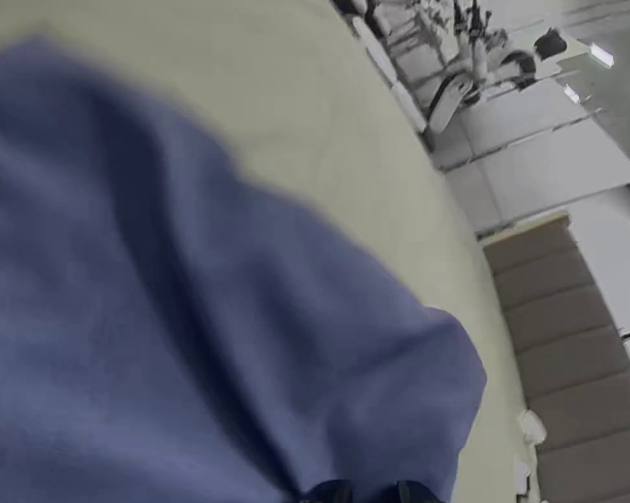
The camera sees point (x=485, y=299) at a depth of 2.8 feet.
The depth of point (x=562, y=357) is 2.8 feet.
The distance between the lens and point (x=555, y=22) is 13.9 feet.
